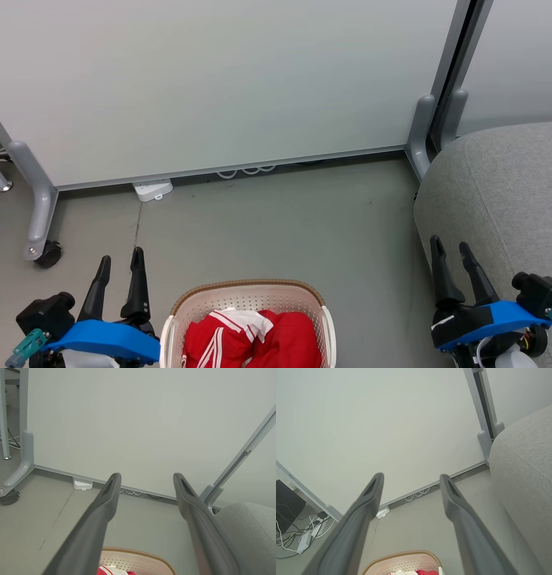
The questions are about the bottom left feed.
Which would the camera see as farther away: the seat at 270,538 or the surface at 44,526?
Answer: surface at 44,526
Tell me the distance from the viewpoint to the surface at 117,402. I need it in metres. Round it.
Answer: 0.54
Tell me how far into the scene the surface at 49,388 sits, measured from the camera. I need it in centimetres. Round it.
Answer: 52
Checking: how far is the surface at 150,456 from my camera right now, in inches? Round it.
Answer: 27
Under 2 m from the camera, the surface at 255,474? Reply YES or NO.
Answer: YES
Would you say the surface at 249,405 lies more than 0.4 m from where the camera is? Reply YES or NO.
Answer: YES
